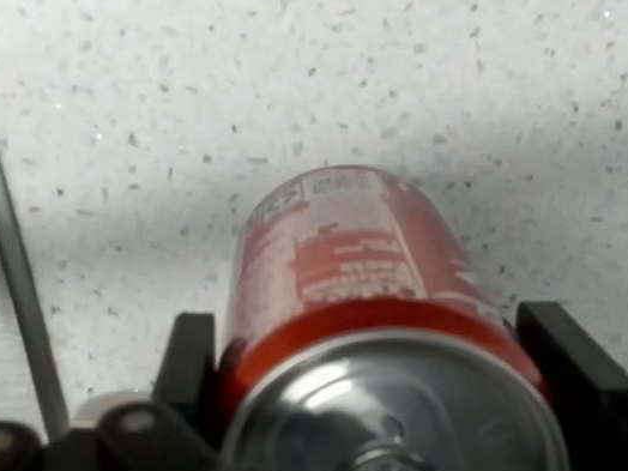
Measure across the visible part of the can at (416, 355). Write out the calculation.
Actual size ≈ 4.6 cm
Opposite edges: (222, 355), (525, 355)
Apparent size = 525 - 222 = 303 px
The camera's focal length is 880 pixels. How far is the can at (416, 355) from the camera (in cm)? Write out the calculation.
Distance = focal length * actual size / apparent size = 880 * 4.6 / 303 = 13.4 cm
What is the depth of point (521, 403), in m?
0.129
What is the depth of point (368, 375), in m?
0.128
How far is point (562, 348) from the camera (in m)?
0.150
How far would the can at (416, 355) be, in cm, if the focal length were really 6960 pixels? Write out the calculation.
Distance = focal length * actual size / apparent size = 6960 * 4.6 / 303 = 105.7 cm
